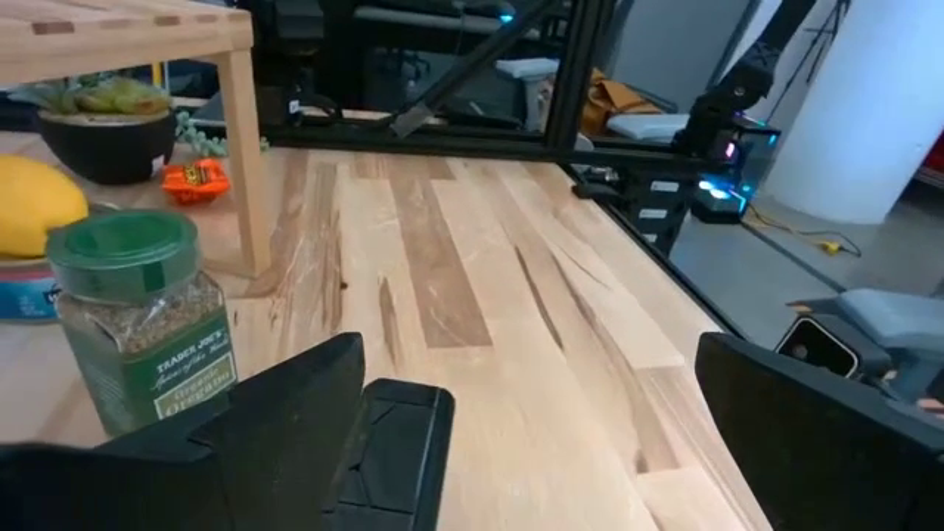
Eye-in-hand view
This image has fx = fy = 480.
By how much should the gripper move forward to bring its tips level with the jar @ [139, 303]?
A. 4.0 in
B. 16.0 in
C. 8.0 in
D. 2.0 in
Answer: D
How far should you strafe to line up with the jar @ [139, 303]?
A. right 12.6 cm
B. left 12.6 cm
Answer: B
